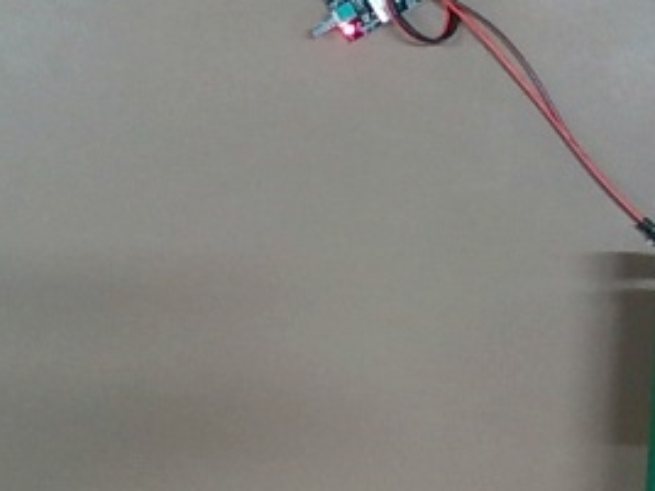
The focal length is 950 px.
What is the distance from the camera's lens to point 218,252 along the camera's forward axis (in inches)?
22.60

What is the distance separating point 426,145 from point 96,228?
8.04 inches

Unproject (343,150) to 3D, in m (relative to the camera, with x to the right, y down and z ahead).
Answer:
(0.010, -0.056, 0.559)

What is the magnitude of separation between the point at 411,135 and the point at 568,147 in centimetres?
9.2

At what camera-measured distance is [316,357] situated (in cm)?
57.6

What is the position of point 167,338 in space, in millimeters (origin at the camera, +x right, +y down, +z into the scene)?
(-96, 56, 584)

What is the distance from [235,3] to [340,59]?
0.07m

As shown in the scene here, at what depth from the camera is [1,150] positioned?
1.903 feet

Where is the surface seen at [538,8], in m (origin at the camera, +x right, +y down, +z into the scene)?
(0.122, -0.136, 0.538)

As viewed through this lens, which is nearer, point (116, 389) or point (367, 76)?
point (367, 76)

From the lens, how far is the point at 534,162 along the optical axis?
54.9cm

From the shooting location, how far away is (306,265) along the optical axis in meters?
0.57

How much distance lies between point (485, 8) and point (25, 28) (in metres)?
0.27

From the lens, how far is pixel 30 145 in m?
0.58

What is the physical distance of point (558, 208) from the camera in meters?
0.55

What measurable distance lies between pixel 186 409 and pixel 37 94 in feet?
0.69

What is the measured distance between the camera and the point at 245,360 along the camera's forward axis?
0.58 meters

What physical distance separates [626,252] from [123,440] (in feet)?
1.07

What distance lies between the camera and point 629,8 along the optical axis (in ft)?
1.75
